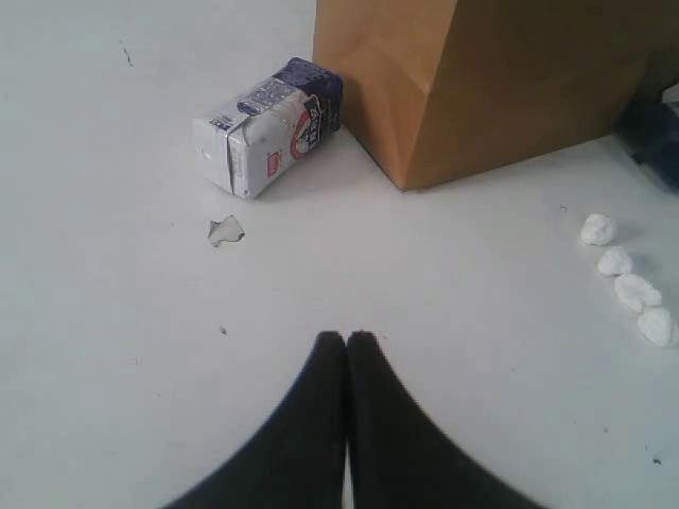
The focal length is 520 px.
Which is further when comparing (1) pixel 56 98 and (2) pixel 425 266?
(1) pixel 56 98

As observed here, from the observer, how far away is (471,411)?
0.803 ft

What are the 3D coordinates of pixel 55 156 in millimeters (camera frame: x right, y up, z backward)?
(-181, 48, -339)

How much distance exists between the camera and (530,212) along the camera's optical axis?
353 mm

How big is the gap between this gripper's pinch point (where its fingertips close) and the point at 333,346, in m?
0.01

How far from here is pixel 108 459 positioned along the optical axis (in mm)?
212

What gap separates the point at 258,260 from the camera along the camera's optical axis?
0.969 feet

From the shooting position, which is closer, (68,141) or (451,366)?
(451,366)

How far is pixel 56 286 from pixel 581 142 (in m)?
0.38

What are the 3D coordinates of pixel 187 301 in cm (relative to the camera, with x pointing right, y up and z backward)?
(-7.8, -3.7, -27.0)

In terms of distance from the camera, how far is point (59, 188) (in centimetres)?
31.9

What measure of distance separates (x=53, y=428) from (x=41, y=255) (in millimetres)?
102

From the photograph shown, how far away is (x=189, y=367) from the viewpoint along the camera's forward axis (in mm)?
244

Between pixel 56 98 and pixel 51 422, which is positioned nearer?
pixel 51 422

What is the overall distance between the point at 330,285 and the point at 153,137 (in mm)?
173

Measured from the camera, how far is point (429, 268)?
1.004 ft

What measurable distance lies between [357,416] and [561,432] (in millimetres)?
198

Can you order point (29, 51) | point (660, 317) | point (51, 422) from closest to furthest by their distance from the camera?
point (51, 422), point (660, 317), point (29, 51)

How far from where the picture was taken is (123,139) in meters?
0.36

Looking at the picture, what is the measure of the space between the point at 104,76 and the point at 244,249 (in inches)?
8.38

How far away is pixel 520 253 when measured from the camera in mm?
324

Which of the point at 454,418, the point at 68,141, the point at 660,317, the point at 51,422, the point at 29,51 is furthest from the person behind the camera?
the point at 29,51

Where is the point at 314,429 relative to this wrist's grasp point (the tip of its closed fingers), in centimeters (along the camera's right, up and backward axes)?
(-0.5, 0.2, 4.2)

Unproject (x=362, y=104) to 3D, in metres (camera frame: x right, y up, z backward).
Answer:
(0.017, 0.087, -0.360)

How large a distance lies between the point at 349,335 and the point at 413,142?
0.407 ft

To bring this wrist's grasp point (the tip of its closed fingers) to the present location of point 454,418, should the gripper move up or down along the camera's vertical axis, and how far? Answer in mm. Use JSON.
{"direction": "down", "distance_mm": 54}

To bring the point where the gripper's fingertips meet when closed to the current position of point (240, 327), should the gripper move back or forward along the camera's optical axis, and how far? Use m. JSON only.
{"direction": "forward", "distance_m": 0.143}
